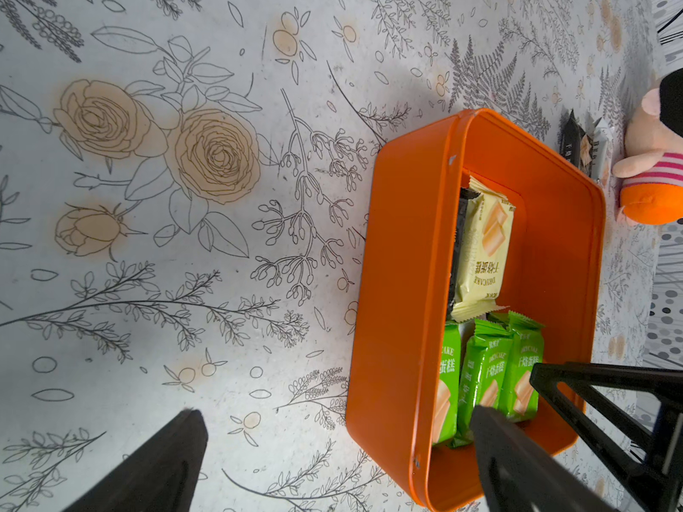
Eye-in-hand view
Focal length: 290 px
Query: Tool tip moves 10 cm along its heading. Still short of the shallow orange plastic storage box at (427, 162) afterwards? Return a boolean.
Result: false
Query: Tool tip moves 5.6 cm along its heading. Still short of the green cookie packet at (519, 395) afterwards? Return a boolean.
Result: true
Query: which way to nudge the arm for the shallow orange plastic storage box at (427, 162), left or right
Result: right
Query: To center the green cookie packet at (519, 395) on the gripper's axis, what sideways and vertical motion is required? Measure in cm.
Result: 14.4 cm to the right; 10.0 cm down
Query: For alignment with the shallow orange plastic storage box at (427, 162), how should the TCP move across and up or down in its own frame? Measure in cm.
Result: 4.8 cm to the right; 6.3 cm up
